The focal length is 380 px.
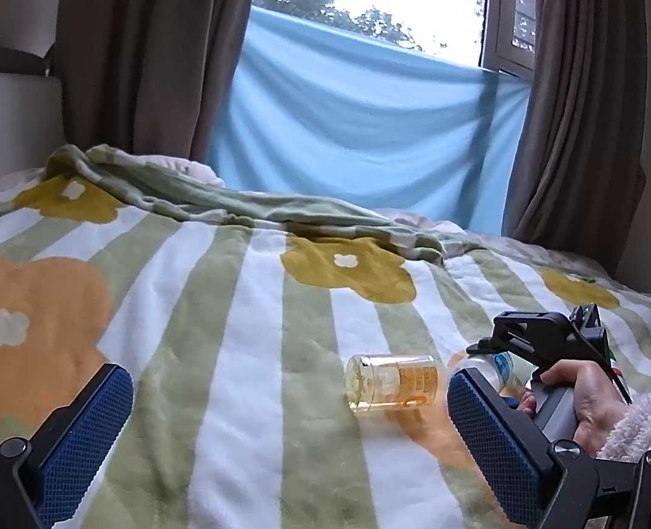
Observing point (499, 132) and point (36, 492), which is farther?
point (499, 132)

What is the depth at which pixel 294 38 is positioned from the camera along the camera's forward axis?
1027 millimetres

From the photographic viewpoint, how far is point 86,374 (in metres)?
0.323

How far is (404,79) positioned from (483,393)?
1.248 meters

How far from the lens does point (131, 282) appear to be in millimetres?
488

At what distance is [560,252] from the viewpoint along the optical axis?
1.251 m

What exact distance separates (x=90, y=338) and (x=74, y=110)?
843 mm

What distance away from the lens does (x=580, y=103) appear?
38.57 inches

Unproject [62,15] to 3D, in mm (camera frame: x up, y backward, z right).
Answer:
(744, -717, -746)

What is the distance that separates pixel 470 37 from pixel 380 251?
0.953m

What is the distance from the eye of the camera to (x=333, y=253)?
28.53 inches

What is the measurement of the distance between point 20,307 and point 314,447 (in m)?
0.377

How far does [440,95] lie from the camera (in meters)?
1.171

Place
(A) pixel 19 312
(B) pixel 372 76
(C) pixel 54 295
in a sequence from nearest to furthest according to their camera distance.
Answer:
(A) pixel 19 312 < (C) pixel 54 295 < (B) pixel 372 76

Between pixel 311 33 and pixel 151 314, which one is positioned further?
pixel 311 33

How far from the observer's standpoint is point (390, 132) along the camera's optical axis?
1.191m

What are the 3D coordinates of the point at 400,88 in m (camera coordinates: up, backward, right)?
(0.584, -1.143, 0.258)

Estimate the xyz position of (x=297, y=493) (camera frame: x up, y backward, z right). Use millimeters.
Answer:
(-188, -268, -20)

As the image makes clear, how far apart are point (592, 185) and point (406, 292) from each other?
1.072m

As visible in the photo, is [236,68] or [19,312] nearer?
[19,312]

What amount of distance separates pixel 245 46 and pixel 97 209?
28.44 inches

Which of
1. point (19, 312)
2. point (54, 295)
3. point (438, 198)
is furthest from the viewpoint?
point (438, 198)

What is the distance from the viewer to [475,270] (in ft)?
2.627
